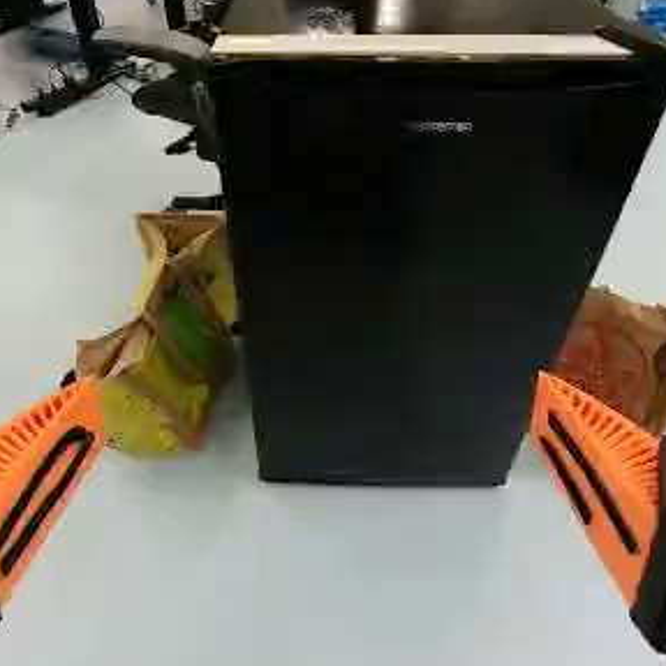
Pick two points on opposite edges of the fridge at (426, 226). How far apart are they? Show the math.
Physical size ≈ 44.4 cm
Opposite edges: (230, 226), (613, 226)
Size in the image = 613 − 230 = 383 px
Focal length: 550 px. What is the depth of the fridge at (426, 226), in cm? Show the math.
Distance = focal length × physical size ÷ size in the image = 550 × 44.4 ÷ 383 = 63.8 cm
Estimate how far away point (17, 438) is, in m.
0.143
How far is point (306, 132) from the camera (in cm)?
56.5
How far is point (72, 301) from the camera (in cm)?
139.1
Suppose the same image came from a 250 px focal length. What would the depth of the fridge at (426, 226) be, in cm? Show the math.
Distance = focal length × physical size ÷ size in the image = 250 × 44.4 ÷ 383 = 29.0 cm
